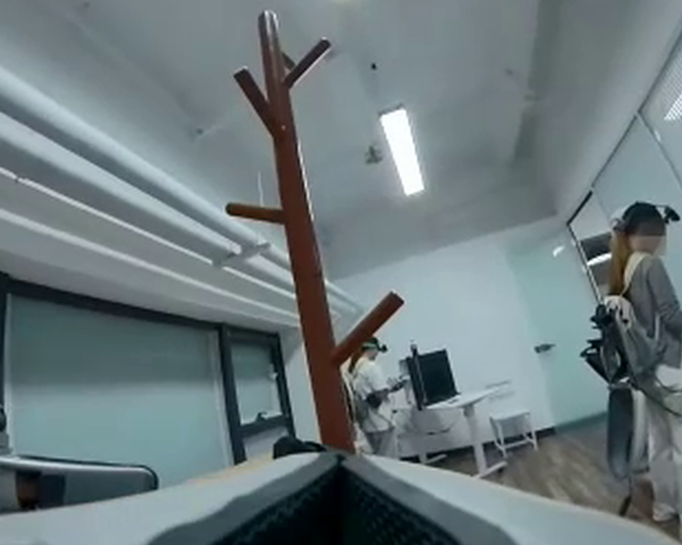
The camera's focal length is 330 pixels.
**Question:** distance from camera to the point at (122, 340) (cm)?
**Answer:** 188

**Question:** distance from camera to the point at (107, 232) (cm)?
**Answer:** 155

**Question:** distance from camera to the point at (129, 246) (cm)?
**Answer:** 168

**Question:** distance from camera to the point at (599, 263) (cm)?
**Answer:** 357

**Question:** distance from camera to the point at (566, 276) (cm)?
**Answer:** 376

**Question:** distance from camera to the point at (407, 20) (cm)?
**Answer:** 228

